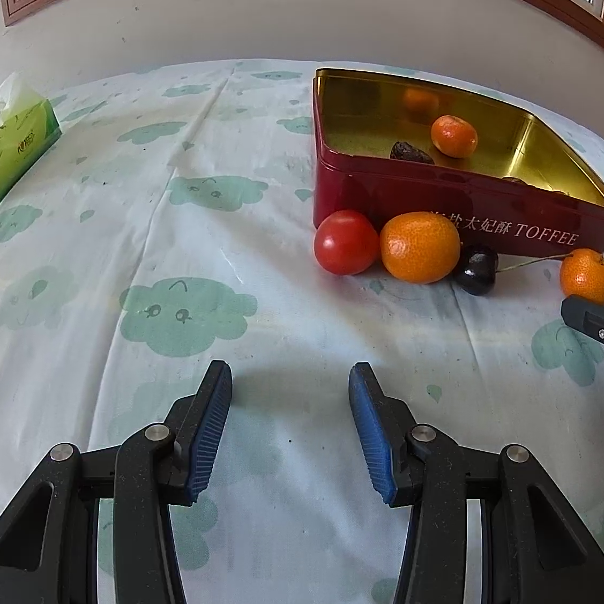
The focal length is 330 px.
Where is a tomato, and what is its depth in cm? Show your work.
Location: (345, 241)
Endpoints: (330, 214), (359, 272)
Size in pixels = sqrt((359 - 330)^2 + (272 - 214)^2) = 65 px
Physical size ≈ 3.1 cm
Distance from the camera = focal length * physical size / size in pixels = 330 * 3.1 / 65 = 15.7 cm
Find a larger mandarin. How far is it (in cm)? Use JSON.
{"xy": [419, 246], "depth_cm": 14.1}
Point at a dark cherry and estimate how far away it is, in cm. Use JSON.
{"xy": [477, 270], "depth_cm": 14.3}
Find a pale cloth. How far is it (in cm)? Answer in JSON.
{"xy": [72, 296], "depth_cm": 15.0}
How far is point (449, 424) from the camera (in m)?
0.113
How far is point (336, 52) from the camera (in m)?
0.514
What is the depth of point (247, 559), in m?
0.083
